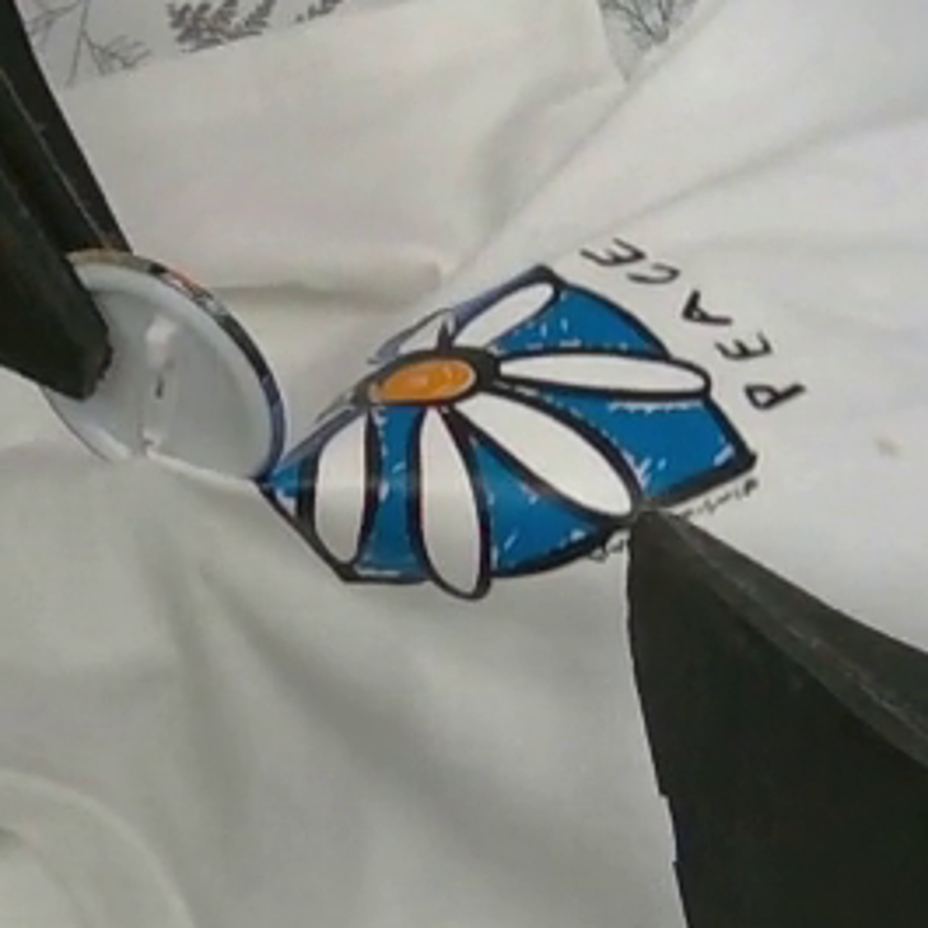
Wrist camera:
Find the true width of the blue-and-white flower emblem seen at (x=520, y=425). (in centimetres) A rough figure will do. 6 centimetres
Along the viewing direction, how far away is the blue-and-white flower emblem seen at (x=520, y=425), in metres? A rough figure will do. 0.20 metres
